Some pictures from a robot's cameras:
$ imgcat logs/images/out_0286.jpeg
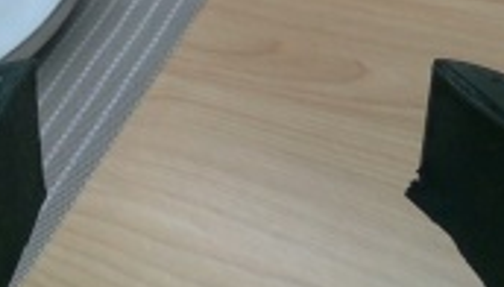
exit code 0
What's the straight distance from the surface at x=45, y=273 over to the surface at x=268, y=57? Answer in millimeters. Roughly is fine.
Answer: 136 millimeters.
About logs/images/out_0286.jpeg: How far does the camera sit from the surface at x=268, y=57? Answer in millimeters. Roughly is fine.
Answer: 296 millimeters.
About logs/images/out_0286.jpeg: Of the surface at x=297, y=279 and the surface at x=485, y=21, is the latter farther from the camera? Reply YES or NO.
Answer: YES.
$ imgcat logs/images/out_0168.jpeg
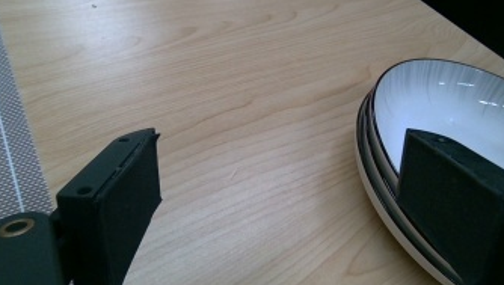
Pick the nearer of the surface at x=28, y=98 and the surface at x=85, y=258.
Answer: The surface at x=85, y=258.
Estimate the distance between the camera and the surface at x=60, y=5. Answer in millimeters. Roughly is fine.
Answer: 260 millimeters.
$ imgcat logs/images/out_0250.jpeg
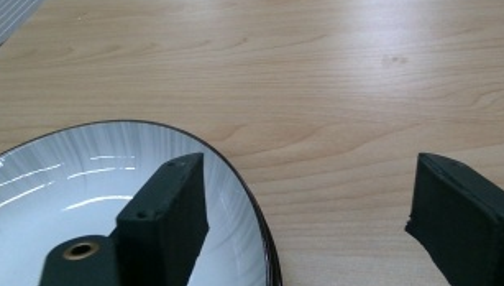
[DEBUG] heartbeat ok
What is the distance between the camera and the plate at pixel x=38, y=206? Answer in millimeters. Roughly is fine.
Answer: 193 millimeters.
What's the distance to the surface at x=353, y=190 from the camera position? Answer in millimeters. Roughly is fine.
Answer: 189 millimeters.
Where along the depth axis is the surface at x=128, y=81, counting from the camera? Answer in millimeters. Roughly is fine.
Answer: 292 millimeters.
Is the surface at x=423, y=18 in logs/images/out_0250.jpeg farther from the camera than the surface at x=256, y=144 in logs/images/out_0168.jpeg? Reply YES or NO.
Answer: YES.
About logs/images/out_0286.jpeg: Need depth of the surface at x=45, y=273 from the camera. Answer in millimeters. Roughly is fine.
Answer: 262 millimeters.
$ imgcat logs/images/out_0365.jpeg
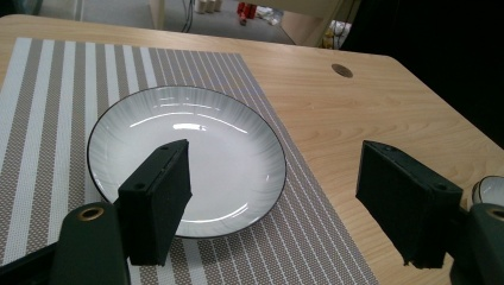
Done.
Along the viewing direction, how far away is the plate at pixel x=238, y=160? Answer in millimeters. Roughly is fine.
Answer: 282 millimeters.
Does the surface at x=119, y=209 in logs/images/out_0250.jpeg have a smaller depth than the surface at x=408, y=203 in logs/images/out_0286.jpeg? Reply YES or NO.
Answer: YES.
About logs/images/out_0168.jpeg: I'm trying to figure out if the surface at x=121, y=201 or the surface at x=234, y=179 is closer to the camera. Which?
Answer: The surface at x=121, y=201.
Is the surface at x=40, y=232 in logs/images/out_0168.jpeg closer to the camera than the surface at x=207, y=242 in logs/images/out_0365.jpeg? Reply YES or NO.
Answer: YES.
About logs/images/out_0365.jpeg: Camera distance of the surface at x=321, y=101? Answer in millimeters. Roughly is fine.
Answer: 423 millimeters.
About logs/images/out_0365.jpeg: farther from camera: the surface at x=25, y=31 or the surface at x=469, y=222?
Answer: The surface at x=25, y=31.
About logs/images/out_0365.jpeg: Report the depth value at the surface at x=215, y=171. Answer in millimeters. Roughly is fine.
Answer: 265 millimeters.
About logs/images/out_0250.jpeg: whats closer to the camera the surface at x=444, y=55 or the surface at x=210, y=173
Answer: The surface at x=210, y=173.
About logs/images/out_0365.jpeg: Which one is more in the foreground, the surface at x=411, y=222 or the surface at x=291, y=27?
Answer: The surface at x=411, y=222.
